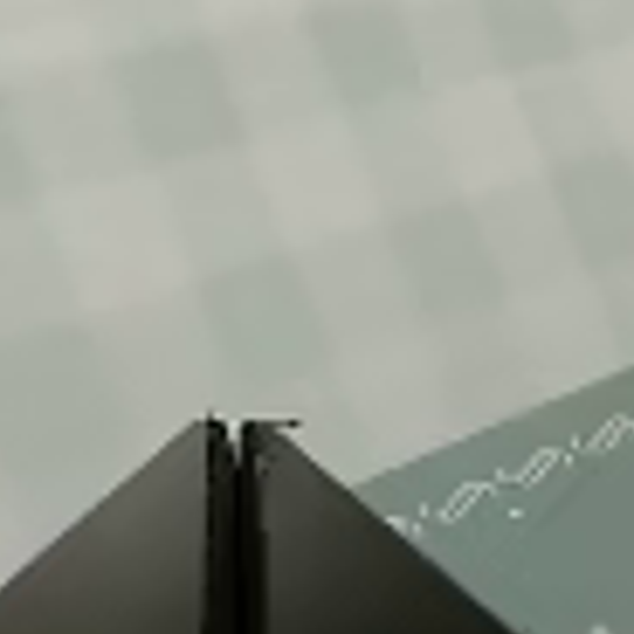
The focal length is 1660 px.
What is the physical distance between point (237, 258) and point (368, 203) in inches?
2.21

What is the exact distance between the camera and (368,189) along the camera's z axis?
22.13 inches

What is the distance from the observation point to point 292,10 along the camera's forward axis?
56.2 cm

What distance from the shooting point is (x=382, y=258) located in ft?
1.834

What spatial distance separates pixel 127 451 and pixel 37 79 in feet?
0.389

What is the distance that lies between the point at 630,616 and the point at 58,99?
0.852 feet

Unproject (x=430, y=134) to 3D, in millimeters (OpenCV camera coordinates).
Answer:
(40, -64, 580)

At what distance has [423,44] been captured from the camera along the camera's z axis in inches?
23.14

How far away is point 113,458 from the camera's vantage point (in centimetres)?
49.4

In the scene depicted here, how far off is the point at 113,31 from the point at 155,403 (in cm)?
12.1

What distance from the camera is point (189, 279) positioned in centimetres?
52.1

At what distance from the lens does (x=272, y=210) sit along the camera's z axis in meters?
0.541

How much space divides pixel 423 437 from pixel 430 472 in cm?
1.1

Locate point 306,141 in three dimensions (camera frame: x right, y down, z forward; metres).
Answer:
(-0.003, -0.059, 0.554)

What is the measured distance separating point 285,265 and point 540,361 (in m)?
0.103

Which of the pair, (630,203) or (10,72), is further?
(630,203)

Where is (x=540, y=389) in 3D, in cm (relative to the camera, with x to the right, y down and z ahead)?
(7.7, 2.5, 57.8)

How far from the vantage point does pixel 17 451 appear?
48.0cm

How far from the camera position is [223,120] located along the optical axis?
0.539 meters
